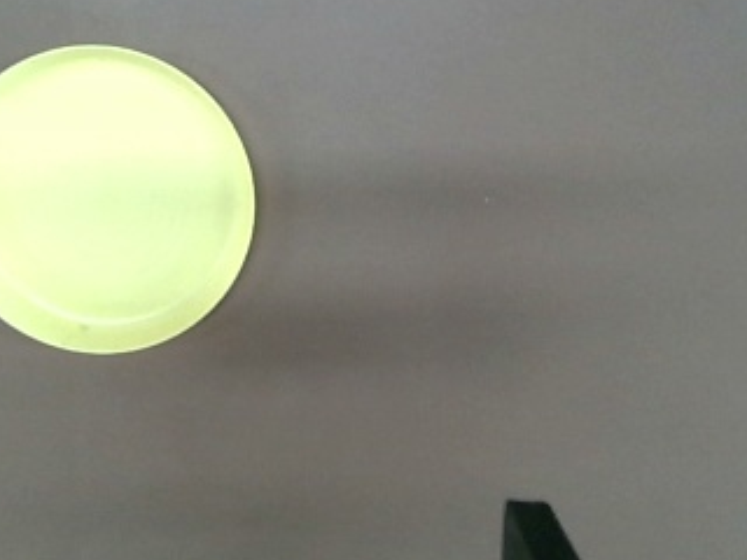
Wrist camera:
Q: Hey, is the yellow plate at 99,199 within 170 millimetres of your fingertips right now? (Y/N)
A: N
